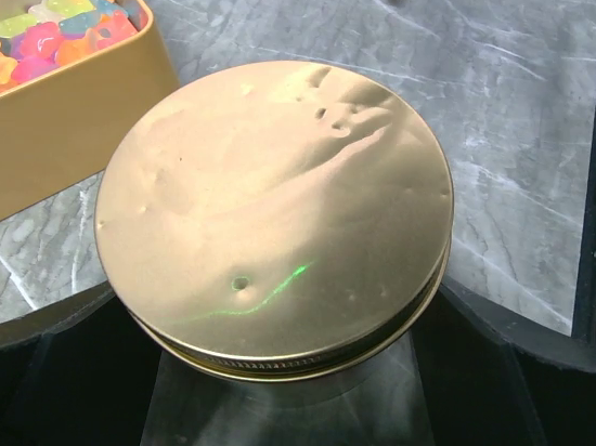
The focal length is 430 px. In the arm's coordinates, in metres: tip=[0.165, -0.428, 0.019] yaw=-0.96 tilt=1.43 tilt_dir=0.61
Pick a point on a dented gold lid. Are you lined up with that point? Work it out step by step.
Dented gold lid: pixel (272, 202)
Where the gripper would land if lowered vertically: (291, 266)
Gap right in the picture ≈ -0.001 m
Gap up in the picture ≈ -0.013 m (measured in the arm's xy plane; from this camera angle, the point appears above the landing spot)
Picture right, in the arm's axes = (cos(yaw), sin(yaw)) = (cos(-0.96), sin(-0.96)) = (0.574, -0.819)
Picture up, in the arm's axes = (-sin(yaw), cos(yaw)) = (0.819, 0.574)
Move = gap right × picture right + gap up × picture up = -0.001 × (0.574, -0.819) + (-0.013) × (0.819, 0.574) = (-0.011, -0.007) m
Goal = tip + move = (0.165, -0.428) + (-0.011, -0.007) = (0.154, -0.435) m
Distance to move = √((-0.011)² + (-0.007)²) = 0.013 m
Lined up (within 0.02 m)? 0.013 < 0.02, so yes
